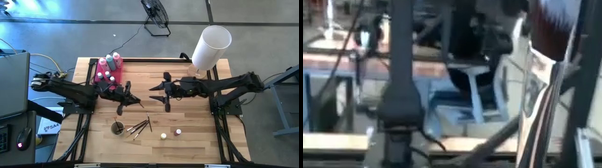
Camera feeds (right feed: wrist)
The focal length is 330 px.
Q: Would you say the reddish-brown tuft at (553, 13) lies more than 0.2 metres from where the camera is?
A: Nope
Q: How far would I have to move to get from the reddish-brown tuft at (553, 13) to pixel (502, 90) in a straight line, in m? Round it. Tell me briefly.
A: The direct distance between the reddish-brown tuft at (553, 13) and pixel (502, 90) works out to 1.8 metres.
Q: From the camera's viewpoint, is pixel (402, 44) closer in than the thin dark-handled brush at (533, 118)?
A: Nope
